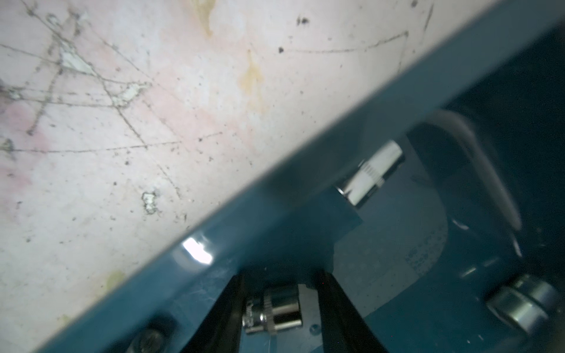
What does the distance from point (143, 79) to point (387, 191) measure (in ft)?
0.386

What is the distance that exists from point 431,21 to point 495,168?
6.7cm

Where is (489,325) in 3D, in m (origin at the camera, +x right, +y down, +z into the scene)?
(0.110, 0.074, 0.103)

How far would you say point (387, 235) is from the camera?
95mm

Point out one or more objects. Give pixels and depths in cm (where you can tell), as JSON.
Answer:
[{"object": "storage box", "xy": [275, 199]}, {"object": "socket", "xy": [272, 312], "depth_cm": 8.9}]

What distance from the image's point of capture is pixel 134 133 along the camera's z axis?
8.9cm

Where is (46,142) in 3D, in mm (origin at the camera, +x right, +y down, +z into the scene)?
(-105, -13, 89)

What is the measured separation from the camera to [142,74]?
8.5 centimetres

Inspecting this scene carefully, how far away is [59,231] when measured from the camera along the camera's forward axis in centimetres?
9.6

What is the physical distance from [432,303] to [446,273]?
0.017m

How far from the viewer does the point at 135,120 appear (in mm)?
88

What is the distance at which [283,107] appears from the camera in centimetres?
8.8

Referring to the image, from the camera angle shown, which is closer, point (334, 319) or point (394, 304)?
point (334, 319)

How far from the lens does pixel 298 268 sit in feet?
0.317

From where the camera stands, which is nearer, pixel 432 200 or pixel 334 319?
pixel 334 319

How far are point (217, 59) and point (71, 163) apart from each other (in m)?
0.081

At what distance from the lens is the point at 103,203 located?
94 millimetres
